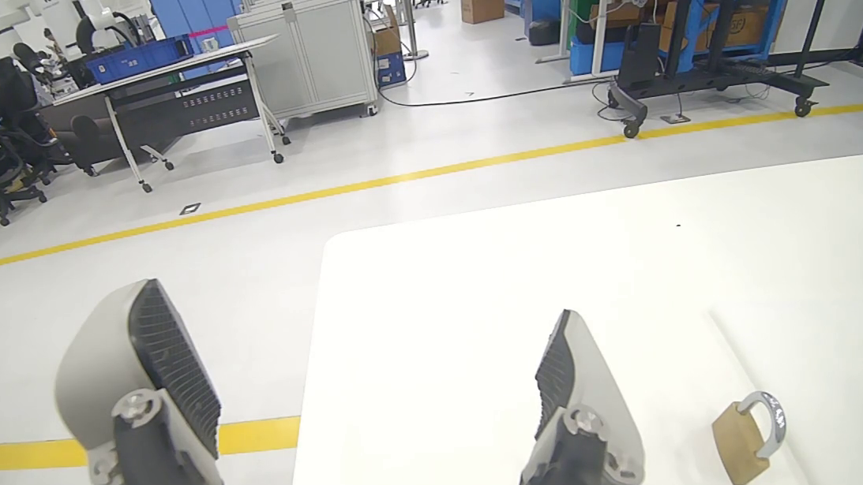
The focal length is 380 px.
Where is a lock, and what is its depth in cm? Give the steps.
Position in the image: (742, 448)
Opposite edges: (734, 402), (768, 467)
Apparent span = √((768 - 734)² + (467 - 402)²) = 73 px
Actual span ≈ 4.3 cm
Distance = focal length × actual span / apparent span = 380 × 4.3 / 73 = 22.4 cm
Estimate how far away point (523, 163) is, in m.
1.80
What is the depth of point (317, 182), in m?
2.10
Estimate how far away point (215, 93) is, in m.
2.27
